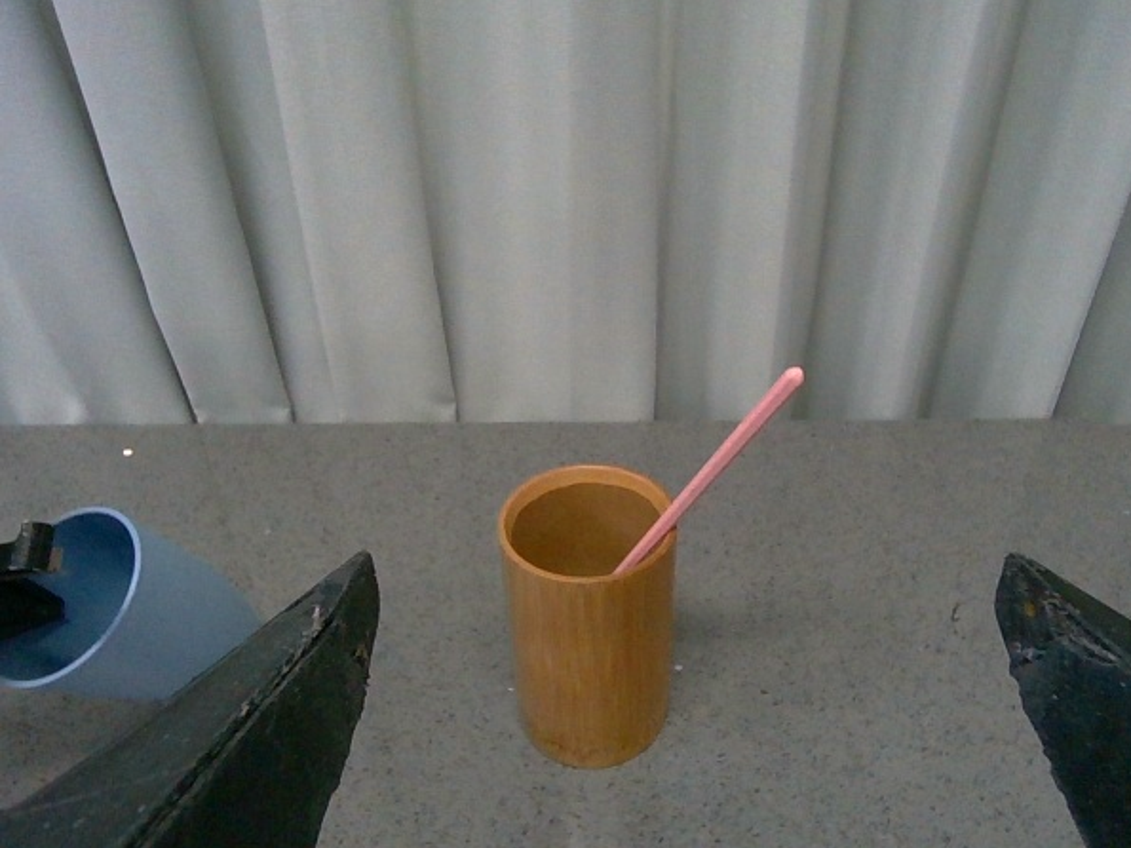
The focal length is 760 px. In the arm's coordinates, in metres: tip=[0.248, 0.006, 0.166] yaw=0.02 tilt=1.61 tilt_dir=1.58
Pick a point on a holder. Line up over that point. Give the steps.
Holder: at (588, 641)
Going straight down, the gripper lands: below the image
Offset right in the image ≈ -0.022 m
Offset up in the image ≈ 0.163 m
Image right, in the arm's axes = (cos(yaw), sin(yaw)) = (cos(0.02), sin(0.02)) = (1.000, 0.020)
Image up, in the arm's axes = (-sin(yaw), cos(yaw)) = (-0.020, 1.000)
Move = offset right * image right + offset up * image up = -0.022 * (1.000, 0.020) + 0.163 * (-0.020, 1.000) = (-0.025, 0.163) m
Target = tip + move = (0.248, 0.006) + (-0.025, 0.163) = (0.223, 0.169) m
Distance to move = sqrt((-0.025)^2 + 0.163^2) = 0.165 m
Already lined up (within 0.02 m)? 0.165 >= 0.02, so no
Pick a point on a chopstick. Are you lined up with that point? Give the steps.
Chopstick: at (719, 462)
Going straight down, the gripper lands: below the image
Offset right in the image ≈ 0.035 m
Offset up in the image ≈ 0.183 m
Image right, in the arm's axes = (cos(yaw), sin(yaw)) = (cos(0.02), sin(0.02)) = (1.000, 0.020)
Image up, in the arm's axes = (-sin(yaw), cos(yaw)) = (-0.020, 1.000)
Move = offset right * image right + offset up * image up = 0.035 * (1.000, 0.020) + 0.183 * (-0.020, 1.000) = (0.031, 0.184) m
Target = tip + move = (0.248, 0.006) + (0.031, 0.184) = (0.279, 0.190) m
Distance to move = sqrt(0.031^2 + 0.184^2) = 0.187 m
Lined up (within 0.02 m)? 0.187 >= 0.02, so no
